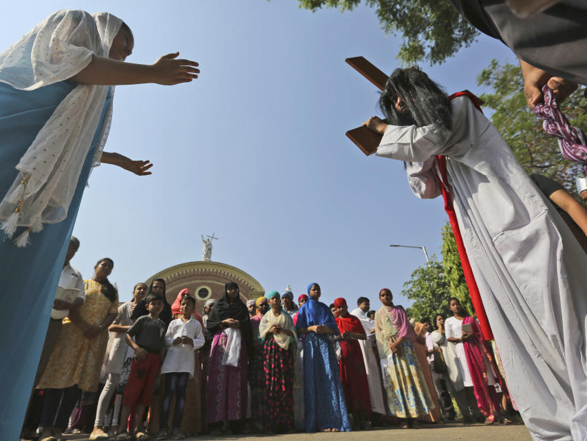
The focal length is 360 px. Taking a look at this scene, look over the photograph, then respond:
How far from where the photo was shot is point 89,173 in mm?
1966

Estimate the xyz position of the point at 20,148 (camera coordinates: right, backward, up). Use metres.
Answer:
(-1.18, -1.53, 0.31)

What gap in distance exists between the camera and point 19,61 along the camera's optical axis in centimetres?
161

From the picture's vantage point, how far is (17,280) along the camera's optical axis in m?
1.44

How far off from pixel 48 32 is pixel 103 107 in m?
0.43

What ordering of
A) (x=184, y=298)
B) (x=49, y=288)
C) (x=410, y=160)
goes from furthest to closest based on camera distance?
(x=184, y=298) → (x=410, y=160) → (x=49, y=288)

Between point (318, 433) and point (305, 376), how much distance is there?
95 centimetres

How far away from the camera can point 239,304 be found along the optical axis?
19.1 feet

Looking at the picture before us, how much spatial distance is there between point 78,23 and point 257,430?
16.7 feet

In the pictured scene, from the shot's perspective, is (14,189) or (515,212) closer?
(14,189)

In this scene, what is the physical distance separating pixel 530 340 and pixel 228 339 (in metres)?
4.37

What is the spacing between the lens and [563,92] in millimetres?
1747

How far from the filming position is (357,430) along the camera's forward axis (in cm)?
501

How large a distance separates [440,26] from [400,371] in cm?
784

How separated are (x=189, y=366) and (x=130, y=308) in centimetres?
144

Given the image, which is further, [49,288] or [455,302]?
[455,302]

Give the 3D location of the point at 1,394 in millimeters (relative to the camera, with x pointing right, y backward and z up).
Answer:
(-1129, -1365, -671)

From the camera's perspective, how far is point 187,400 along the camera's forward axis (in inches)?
207

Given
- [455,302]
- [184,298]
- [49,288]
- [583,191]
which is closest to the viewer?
[49,288]

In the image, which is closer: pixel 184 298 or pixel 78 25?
pixel 78 25

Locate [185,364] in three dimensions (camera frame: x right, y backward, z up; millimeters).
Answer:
(-1400, -4624, -1857)

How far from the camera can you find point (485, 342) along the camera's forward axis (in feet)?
21.1

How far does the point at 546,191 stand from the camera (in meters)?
2.19
